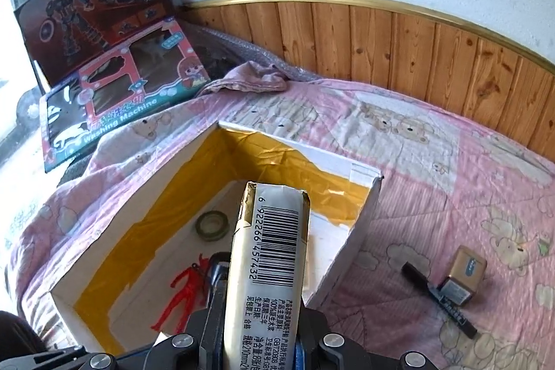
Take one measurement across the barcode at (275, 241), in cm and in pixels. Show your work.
True size: about 2.5 cm
Edges: (273, 284), (278, 207)
Size in pixels = sqrt((278 - 273)^2 + (284 - 207)^2) = 77 px
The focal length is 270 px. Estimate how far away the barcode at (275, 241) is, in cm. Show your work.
Depth = focal length * true size / size in pixels = 270 * 2.5 / 77 = 8.8 cm
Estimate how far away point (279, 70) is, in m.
0.622
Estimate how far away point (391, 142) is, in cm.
44.0
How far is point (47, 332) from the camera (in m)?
0.320
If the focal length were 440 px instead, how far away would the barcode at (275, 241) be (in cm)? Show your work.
Depth = focal length * true size / size in pixels = 440 * 2.5 / 77 = 14.3 cm
